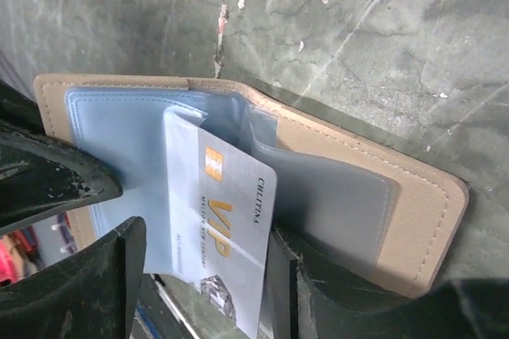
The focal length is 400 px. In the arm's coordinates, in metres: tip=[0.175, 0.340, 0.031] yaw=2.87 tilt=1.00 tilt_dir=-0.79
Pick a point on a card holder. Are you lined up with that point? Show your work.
Card holder: at (425, 198)
Where the gripper would land if it went straight down: (216, 222)
Offset right in the image ≈ 0.067 m
Offset up in the image ≈ 0.034 m
Image right, in the arm's axes = (cos(yaw), sin(yaw)) = (cos(2.87), sin(2.87)) = (-0.963, 0.268)
Image up, in the arm's axes = (-sin(yaw), cos(yaw)) = (-0.268, -0.963)
Move = offset right × image right + offset up × image up = 0.067 × (-0.963, 0.268) + 0.034 × (-0.268, -0.963) = (-0.074, -0.015) m
New position = tip + move = (0.175, 0.340) + (-0.074, -0.015) = (0.101, 0.325) m
Length of the move = √((-0.074)² + (-0.015)²) = 0.076 m
Lined up (within 0.02 m)? 0.076 ≥ 0.02, so no
